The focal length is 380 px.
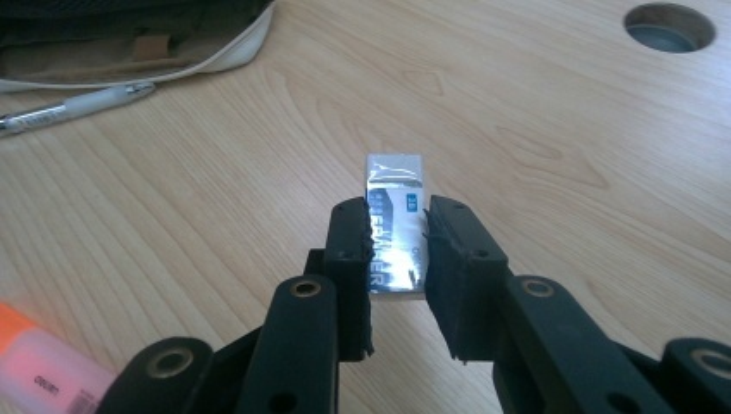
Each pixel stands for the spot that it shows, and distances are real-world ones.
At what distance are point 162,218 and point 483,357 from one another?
0.177 m

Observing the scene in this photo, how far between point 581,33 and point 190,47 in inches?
10.11

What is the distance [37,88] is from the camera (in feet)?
0.806

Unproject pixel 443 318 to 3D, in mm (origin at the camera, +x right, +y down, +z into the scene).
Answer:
(18, 25, 84)

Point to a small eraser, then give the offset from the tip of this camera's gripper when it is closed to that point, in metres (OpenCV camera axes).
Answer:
(395,226), offset (-0.001, -0.001, -0.012)

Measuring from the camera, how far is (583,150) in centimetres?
19.2

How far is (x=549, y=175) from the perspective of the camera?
186 millimetres

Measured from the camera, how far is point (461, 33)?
0.810 ft

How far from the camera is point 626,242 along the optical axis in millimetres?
165

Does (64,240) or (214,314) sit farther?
(64,240)

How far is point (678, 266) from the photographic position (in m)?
0.158

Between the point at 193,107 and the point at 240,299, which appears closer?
the point at 240,299

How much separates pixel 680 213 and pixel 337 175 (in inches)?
6.40

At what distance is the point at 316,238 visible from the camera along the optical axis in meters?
0.181

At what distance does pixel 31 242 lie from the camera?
7.67 inches

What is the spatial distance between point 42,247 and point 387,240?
19.7 cm

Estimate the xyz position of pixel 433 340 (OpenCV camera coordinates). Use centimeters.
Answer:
(2.8, 5.5, 15.2)
